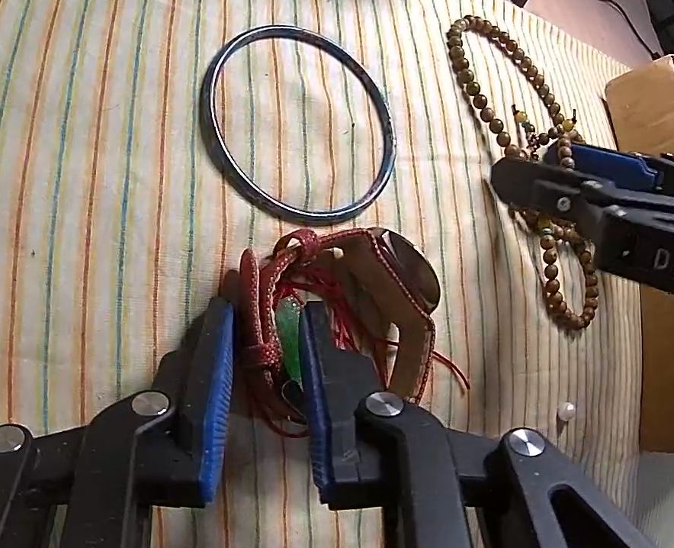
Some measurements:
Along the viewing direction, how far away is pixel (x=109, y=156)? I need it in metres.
0.110m
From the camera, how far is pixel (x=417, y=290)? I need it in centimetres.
13.7cm
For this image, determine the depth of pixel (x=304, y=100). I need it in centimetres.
14.7cm
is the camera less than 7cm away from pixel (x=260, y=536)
No
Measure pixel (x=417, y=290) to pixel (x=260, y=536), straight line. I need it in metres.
0.085m
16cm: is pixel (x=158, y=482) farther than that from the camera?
No
